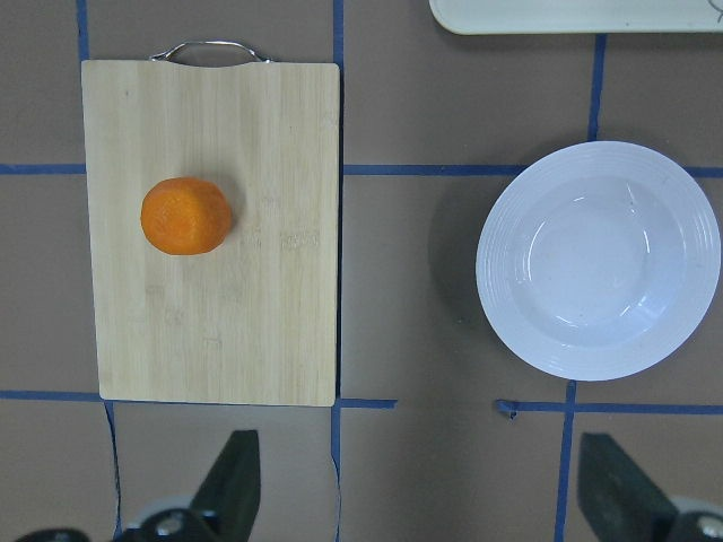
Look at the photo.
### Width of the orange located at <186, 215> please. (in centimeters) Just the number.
8

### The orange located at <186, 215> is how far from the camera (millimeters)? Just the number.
441

